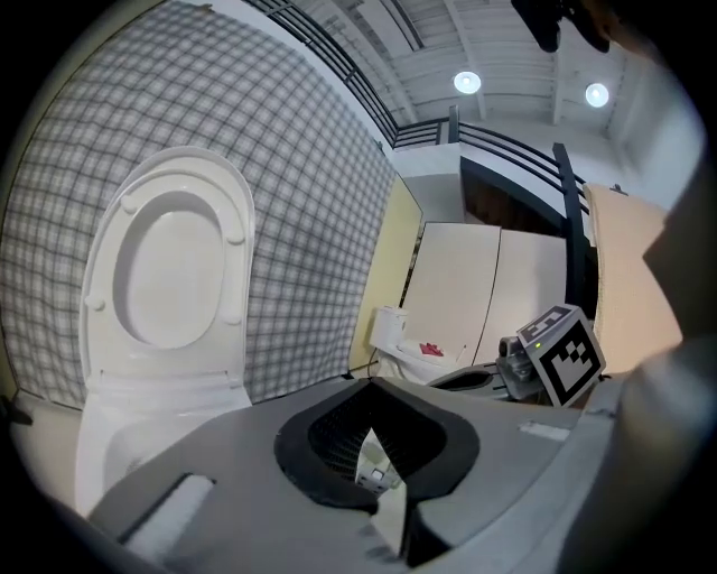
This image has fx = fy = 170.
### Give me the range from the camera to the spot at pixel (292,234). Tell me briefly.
Close to 69.2 centimeters.

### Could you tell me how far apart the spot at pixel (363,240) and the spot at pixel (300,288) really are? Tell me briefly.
Straight line: 53.3 centimeters.

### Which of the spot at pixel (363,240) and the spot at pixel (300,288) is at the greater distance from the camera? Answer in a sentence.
The spot at pixel (363,240) is further away.

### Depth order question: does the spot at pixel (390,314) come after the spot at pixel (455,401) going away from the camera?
Yes.

